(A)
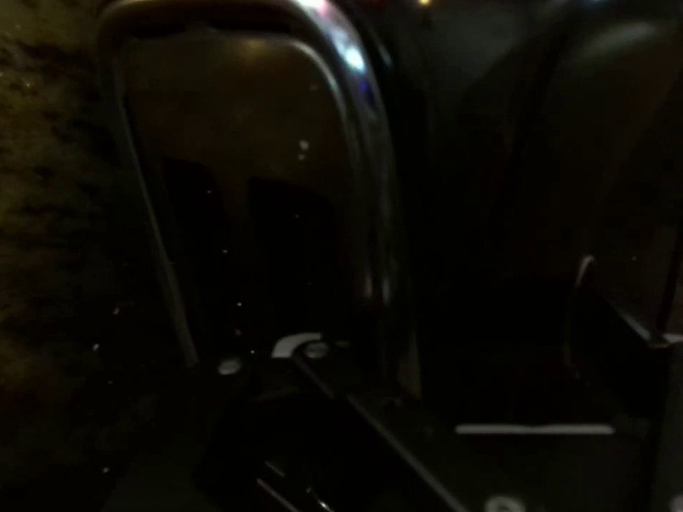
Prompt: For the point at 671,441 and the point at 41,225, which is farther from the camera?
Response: point at 41,225

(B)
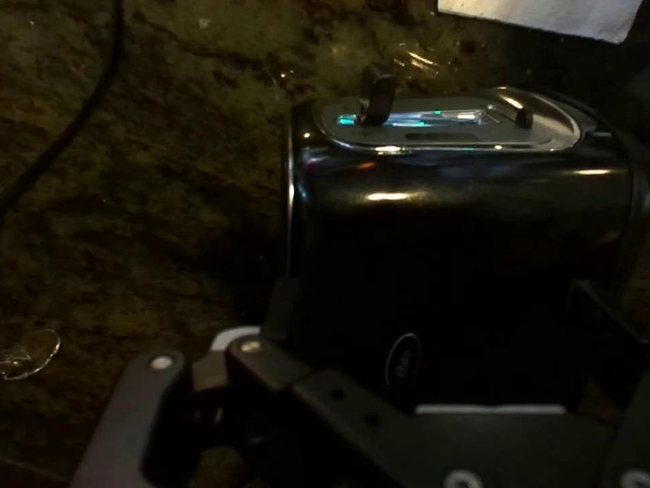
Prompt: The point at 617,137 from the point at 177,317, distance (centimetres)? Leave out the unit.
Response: 34.3

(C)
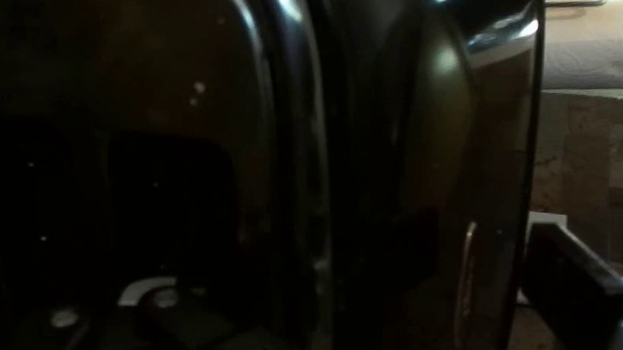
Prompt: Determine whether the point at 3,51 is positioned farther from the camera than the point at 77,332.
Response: Yes.

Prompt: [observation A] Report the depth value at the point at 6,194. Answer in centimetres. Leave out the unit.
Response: 18.9

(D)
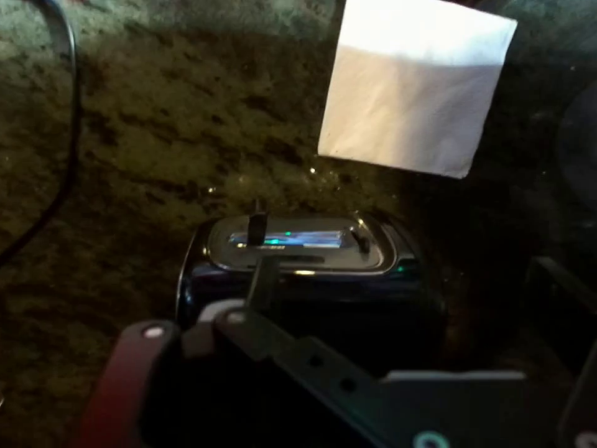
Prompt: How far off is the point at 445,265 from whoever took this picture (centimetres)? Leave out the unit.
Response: 48.9

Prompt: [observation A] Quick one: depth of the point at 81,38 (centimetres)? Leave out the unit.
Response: 19.7

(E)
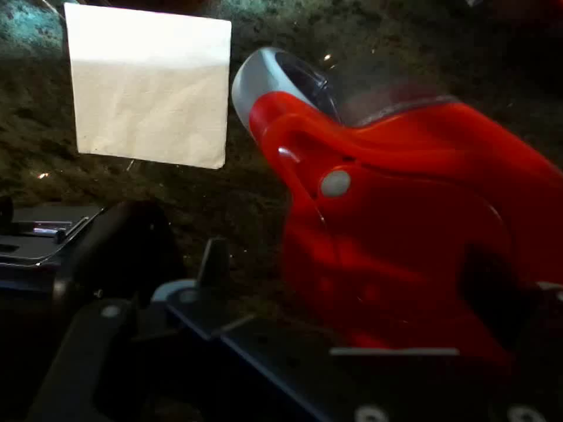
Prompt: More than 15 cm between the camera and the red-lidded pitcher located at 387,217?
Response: Yes.

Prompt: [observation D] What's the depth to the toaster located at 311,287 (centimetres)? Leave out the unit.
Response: 28.9

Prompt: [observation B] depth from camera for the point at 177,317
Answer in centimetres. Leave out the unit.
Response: 42.3

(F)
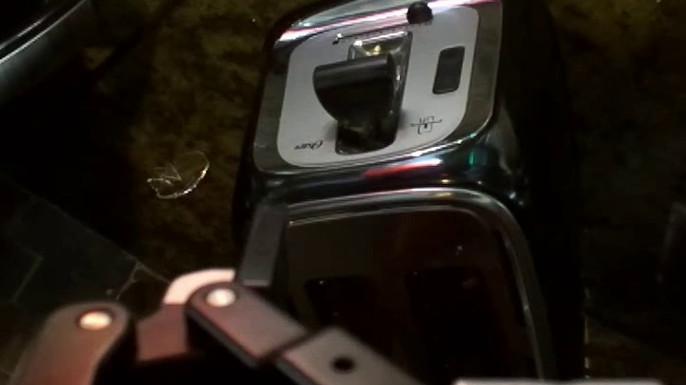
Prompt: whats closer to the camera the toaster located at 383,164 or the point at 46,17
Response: toaster located at 383,164

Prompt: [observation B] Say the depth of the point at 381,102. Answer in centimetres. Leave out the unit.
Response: 26.6

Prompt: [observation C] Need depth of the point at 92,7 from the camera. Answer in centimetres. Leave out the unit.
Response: 12.5

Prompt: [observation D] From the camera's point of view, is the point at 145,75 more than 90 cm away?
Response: No.

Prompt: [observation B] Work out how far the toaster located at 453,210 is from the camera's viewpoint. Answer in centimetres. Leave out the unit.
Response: 22.8

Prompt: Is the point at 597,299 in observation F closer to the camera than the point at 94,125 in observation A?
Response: No.

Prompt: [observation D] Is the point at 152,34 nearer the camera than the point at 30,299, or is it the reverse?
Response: point at 152,34

